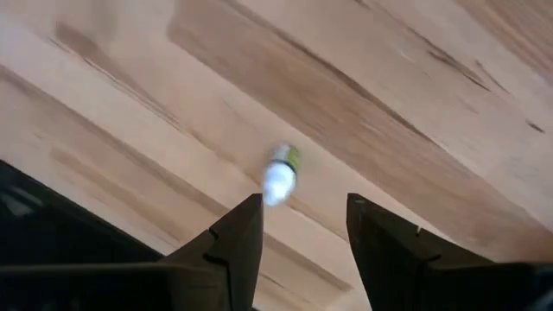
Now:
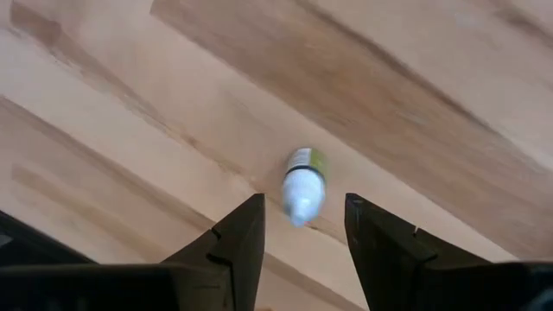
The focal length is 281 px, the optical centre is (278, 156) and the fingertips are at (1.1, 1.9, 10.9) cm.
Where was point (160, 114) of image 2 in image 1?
[171, 113]
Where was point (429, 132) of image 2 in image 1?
[381, 138]
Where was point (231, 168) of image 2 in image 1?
[225, 156]
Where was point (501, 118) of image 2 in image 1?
[434, 130]
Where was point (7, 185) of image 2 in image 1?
[47, 162]
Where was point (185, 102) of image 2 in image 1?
[191, 105]
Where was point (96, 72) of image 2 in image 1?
[122, 79]
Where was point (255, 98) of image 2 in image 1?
[246, 105]
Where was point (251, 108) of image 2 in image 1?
[243, 112]
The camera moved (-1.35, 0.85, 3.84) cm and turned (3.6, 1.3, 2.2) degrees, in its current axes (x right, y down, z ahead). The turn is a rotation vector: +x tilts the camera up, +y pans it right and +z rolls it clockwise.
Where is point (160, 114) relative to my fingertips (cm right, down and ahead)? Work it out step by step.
In image 1: (171, 113)
Lens distortion: small
Corrected for the turn = (171, 113) rotated by (-3.6, -1.3, -2.2) degrees = (163, 135)
Parallax in y = 135 - 114 = 21 px
Pixels from centre = 135 - 156 = -21 px
Depth = (focal length · move down - pixels from centre · move ahead) / parallax = (281 · 0.85 - (-21) · 3.84) / 21 = (238.85 - (-80.64)) / 21 = 319.49 / 21 = 15.2 cm
Right of the camera = (x - centre x) · depth / focal length = (160 - 278) · 15.2 / 281 = -6.4 cm
Down from the camera = (y - centre y) · depth / focal length = (114 - 156) · 15.2 / 281 = -2.3 cm
Offset = (right, down, depth) - fingertips = (-6.4, -2.3, 15.2) - (1.1, 1.9, 10.9) = (-7.5, -4.2, 4.3) cm
Would closing now pinch that exact spot? no
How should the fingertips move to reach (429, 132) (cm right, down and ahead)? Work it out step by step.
In image 1: (381, 138)
Lens distortion: small
Corrected for the turn = (381, 138) rotated by (-3.6, -1.3, -2.2) degrees = (373, 152)
Parallax in x = 373 - 429 = -56 px
Pixels from centre = 373 - 278 = 95 px
Depth = (focal length · move right - pixels from centre · move ahead) / parallax = (281 · (-1.35) - 95 · 3.84) / (-56) = (-379.35 - 364.8) / (-56) = -744.15 / (-56) = 13.3 cm
Right of the camera = (x - centre x) · depth / focal length = (429 - 278) · 13.3 / 281 = 7.1 cm
Down from the camera = (y - centre y) · depth / focal length = (132 - 156) · 13.3 / 281 = -1.1 cm
Offset = (right, down, depth) - fingertips = (7.1, -1.1, 13.3) - (1.1, 1.9, 10.9) = (6.0, -3.0, 2.4) cm
Would closing now pinch that exact spot? no
